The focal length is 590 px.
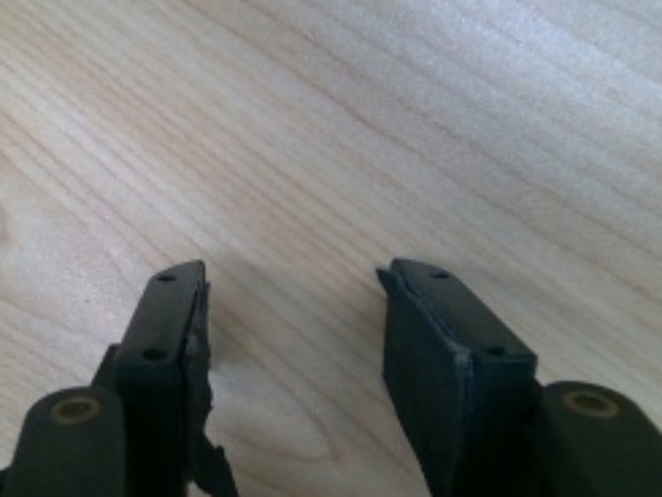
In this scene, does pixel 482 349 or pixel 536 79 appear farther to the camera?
pixel 536 79

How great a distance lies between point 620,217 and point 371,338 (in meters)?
0.049

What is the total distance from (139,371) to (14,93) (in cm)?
6.9

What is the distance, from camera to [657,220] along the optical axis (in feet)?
0.372

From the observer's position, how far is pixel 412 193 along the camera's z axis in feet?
0.360

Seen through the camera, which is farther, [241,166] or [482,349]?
[241,166]

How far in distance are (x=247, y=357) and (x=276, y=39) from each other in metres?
0.059

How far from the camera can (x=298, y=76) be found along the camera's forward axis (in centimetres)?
10.7

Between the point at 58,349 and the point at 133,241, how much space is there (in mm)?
26

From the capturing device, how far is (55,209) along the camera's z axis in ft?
0.345

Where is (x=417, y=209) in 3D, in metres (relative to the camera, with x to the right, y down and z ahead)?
(0.015, -0.007, 0.110)

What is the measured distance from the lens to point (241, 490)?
112mm

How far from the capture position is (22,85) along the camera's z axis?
0.338 ft

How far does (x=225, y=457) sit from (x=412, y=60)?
8.2 cm

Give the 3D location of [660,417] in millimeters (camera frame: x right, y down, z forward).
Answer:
(60, 31, 117)

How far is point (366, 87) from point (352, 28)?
11 mm

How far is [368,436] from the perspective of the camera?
11.3 centimetres

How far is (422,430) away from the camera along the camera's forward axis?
80 mm

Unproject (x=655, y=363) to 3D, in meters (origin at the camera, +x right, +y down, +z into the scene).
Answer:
(0.059, 0.021, 0.116)

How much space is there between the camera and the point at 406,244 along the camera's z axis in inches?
4.35

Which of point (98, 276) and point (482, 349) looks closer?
point (482, 349)
